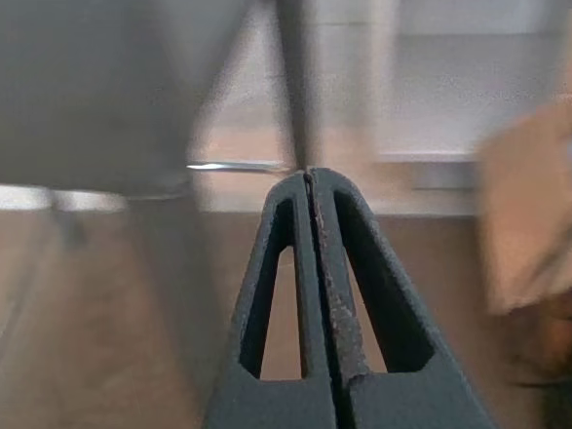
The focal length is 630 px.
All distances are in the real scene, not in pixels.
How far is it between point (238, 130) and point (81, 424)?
58.1 centimetres

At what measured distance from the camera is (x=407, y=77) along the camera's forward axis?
101.8 centimetres

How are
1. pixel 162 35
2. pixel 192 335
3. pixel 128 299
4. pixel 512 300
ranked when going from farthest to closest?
pixel 128 299
pixel 512 300
pixel 192 335
pixel 162 35

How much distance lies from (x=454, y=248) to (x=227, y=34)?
65.5 cm

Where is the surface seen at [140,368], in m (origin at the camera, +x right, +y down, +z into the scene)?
(-0.197, 0.208, 0.838)

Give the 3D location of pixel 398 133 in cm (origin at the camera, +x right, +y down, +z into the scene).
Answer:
(16.7, -12.1, 94.0)

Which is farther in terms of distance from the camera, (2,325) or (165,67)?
(2,325)

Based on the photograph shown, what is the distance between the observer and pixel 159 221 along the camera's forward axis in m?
0.327

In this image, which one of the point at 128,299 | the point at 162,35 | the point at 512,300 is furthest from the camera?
the point at 128,299

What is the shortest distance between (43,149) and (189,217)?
8.2cm

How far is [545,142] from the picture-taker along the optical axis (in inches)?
30.28

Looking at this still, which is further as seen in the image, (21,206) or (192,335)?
(21,206)

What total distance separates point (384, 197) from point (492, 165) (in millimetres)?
221

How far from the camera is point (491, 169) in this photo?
2.716ft

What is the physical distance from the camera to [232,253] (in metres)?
0.966

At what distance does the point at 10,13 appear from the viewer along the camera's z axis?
0.788ft

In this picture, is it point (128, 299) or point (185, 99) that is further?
point (128, 299)

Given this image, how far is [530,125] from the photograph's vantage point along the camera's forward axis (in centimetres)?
80.5

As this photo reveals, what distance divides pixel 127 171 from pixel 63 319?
673mm

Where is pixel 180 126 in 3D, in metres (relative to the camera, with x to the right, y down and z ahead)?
(-0.049, -0.041, 0.289)

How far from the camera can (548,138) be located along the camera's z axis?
2.523ft

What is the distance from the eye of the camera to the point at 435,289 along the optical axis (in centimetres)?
89.1

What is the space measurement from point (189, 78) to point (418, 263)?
68.8 cm
